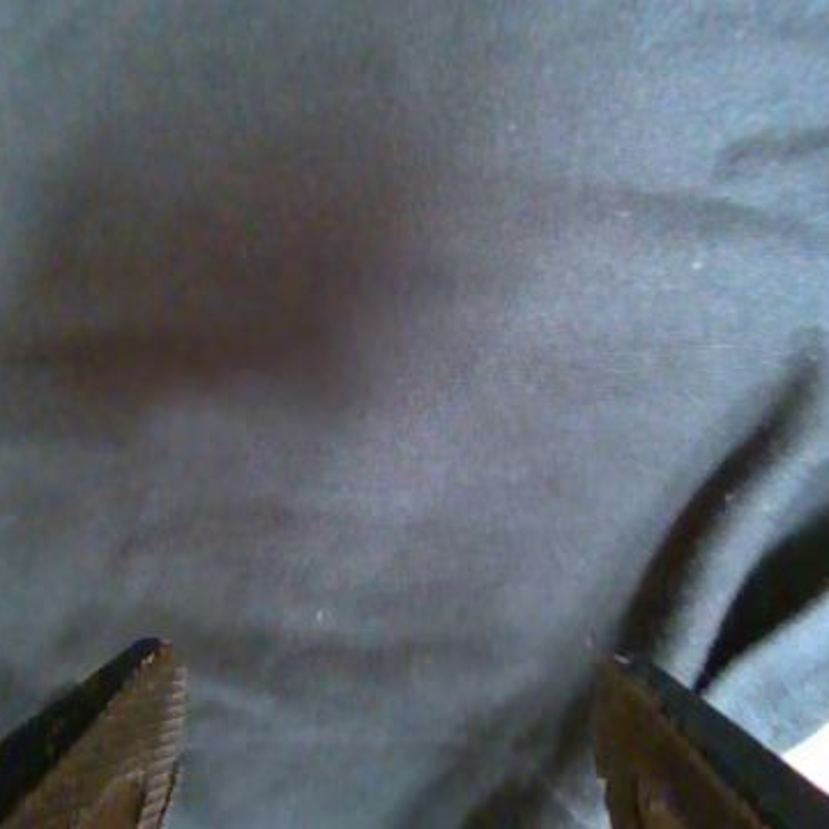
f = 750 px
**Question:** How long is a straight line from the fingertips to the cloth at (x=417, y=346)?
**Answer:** 54 millimeters from the fingertips.

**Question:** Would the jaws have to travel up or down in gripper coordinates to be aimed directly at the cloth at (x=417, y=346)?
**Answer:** It's up in the gripper's frame.

